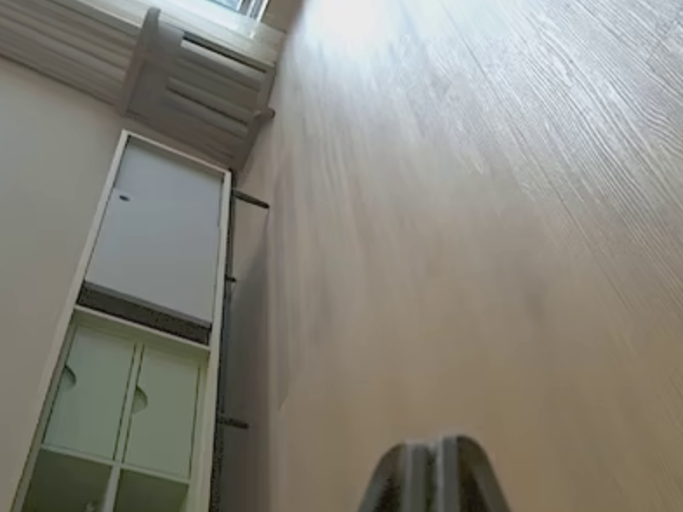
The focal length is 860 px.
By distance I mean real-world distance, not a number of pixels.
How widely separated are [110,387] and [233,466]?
20.26 inches

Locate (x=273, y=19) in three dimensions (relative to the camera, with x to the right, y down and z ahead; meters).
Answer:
(-0.289, -1.038, 3.936)

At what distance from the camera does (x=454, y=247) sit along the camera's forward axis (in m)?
1.34

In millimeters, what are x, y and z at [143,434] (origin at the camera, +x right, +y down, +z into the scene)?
(-402, 371, 1779)

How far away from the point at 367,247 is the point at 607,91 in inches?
31.65

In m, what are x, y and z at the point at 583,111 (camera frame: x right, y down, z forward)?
(0.310, -0.183, 1.090)

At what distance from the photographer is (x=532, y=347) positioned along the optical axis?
101.2cm

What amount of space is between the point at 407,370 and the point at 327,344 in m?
0.47

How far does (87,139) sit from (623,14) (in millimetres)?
2806

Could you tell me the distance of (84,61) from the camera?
12.431 feet

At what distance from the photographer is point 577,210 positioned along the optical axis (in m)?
1.01

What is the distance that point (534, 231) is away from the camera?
1101mm

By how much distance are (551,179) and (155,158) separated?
189.8 cm

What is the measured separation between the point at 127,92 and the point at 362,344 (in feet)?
8.03

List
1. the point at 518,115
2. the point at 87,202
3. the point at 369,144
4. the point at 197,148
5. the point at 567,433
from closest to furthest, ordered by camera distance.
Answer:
the point at 567,433 → the point at 518,115 → the point at 369,144 → the point at 87,202 → the point at 197,148

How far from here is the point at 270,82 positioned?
3.75 metres

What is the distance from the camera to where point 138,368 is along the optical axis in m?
1.95

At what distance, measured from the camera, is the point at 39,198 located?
3.05 m

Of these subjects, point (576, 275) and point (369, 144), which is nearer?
point (576, 275)

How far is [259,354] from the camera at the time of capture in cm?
238.4

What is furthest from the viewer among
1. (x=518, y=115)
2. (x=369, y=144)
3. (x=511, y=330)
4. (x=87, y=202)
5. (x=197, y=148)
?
(x=197, y=148)

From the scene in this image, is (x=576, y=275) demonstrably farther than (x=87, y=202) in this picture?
No

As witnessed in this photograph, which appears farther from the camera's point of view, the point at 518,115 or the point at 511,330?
the point at 518,115
